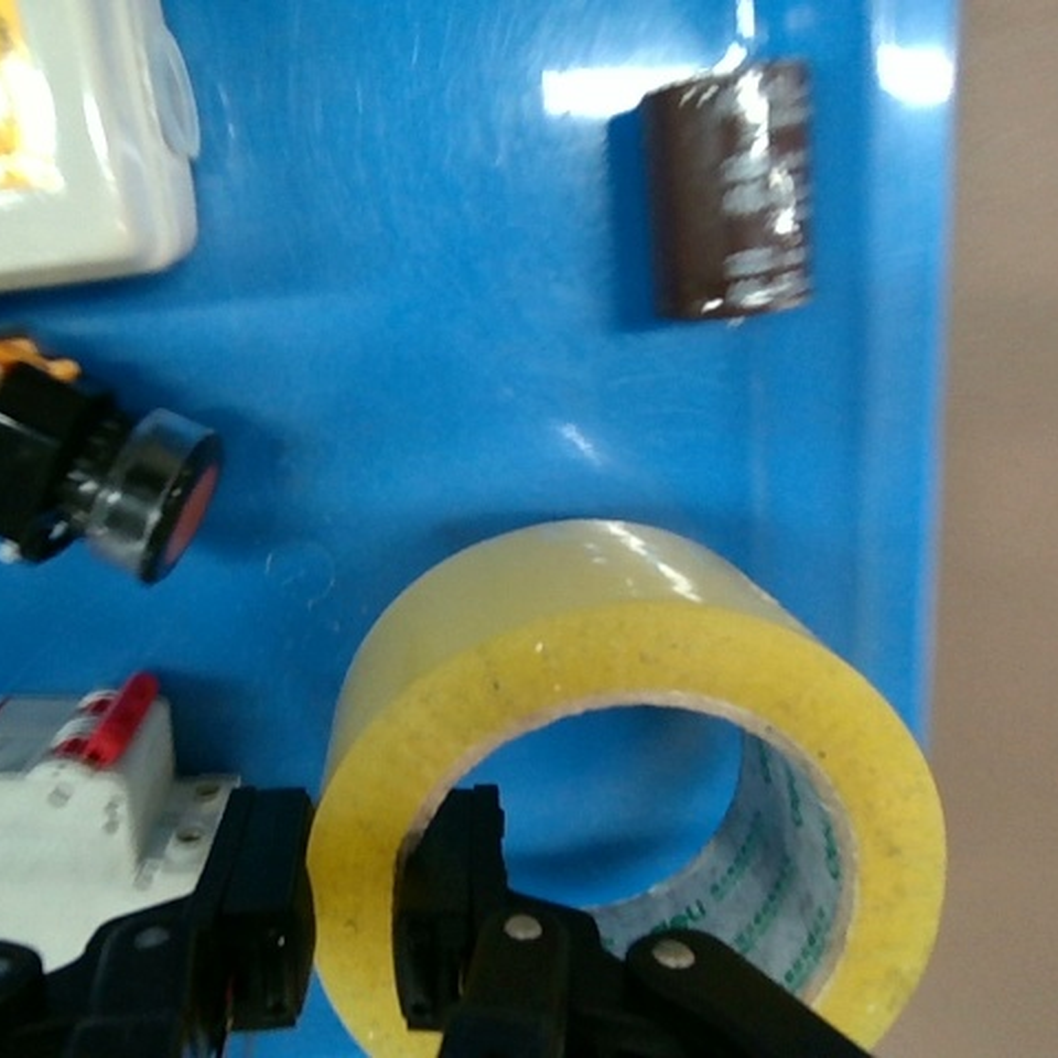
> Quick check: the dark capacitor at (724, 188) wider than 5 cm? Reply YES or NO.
NO
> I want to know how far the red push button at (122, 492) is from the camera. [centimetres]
About 16.5 cm
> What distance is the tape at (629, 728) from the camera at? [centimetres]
About 21.7 cm
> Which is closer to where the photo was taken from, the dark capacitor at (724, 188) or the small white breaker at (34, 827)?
The dark capacitor
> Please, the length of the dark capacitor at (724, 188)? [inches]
About 1.6 in
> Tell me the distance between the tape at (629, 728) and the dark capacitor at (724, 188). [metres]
About 0.129 m
